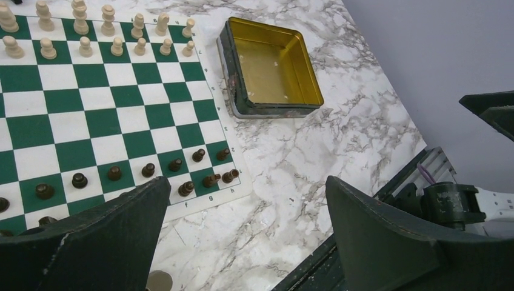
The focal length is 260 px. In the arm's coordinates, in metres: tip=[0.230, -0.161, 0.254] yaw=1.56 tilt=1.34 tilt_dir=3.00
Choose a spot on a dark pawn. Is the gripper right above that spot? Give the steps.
Dark pawn: at (45, 191)
Going straight down, the gripper lands at: (164, 231)
Gap right in the picture ≈ -0.134 m
Gap up in the picture ≈ 0.033 m
Picture right, in the arm's axes = (cos(yaw), sin(yaw)) = (cos(1.56), sin(1.56)) = (0.011, 1.000)
Picture up, in the arm's axes = (-sin(yaw), cos(yaw)) = (-1.000, 0.011)
Move = gap right × picture right + gap up × picture up = -0.134 × (0.011, 1.000) + 0.033 × (-1.000, 0.011) = (-0.034, -0.134) m
Target = tip + move = (0.230, -0.161) + (-0.034, -0.134) = (0.196, -0.295) m
Distance to move = √((-0.034)² + (-0.134)²) = 0.138 m
Lined up (within 0.02 m)? 0.138 ≥ 0.02, so no
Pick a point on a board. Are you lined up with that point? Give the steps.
Board: at (104, 110)
Going straight down, the gripper lands at: (164, 231)
Gap right in the picture ≈ -0.102 m
Gap up in the picture ≈ 0.149 m
Picture right, in the arm's axes = (cos(yaw), sin(yaw)) = (cos(1.56), sin(1.56)) = (0.011, 1.000)
Picture up, in the arm's axes = (-sin(yaw), cos(yaw)) = (-1.000, 0.011)
Move = gap right × picture right + gap up × picture up = -0.102 × (0.011, 1.000) + 0.149 × (-1.000, 0.011) = (-0.150, -0.100) m
Target = tip + move = (0.230, -0.161) + (-0.150, -0.100) = (0.080, -0.261) m
Distance to move = √((-0.150)² + (-0.100)²) = 0.180 m
Lined up (within 0.02 m)? 0.180 ≥ 0.02, so no
